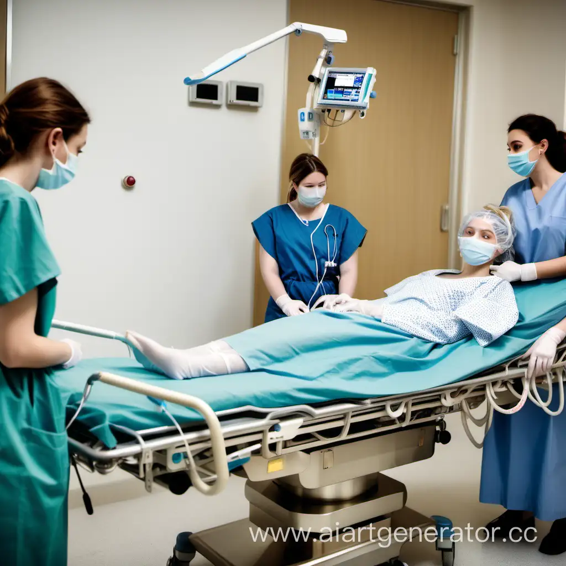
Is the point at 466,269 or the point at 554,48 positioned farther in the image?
the point at 554,48

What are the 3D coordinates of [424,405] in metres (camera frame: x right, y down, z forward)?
(0.38, 0.33, 1.83)

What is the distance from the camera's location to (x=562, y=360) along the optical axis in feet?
7.00

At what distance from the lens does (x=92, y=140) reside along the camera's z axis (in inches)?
117

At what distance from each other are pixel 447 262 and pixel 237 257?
53.2 inches

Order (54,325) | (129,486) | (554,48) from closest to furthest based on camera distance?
(54,325), (129,486), (554,48)

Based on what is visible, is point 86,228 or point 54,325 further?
point 86,228

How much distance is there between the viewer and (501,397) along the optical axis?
214cm

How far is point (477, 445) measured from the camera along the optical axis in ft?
6.81

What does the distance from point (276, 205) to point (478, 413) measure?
164cm

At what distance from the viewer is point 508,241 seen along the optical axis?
230 centimetres

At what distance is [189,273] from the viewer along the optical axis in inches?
128

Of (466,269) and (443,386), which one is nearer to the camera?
(443,386)

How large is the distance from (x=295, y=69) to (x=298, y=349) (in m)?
1.98

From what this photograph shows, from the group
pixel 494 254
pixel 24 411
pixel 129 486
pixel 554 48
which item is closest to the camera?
pixel 24 411

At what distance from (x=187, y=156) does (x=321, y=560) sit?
197cm

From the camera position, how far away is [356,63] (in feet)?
11.6

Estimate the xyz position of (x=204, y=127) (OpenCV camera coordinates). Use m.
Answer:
(-0.37, -0.74, 3.20)

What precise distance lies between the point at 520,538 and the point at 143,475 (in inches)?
62.7

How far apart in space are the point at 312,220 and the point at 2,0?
1.52 metres

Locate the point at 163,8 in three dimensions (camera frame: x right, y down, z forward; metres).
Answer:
(-0.54, -1.24, 3.04)

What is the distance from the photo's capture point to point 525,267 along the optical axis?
2223 mm

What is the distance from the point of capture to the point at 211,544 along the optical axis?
2033mm
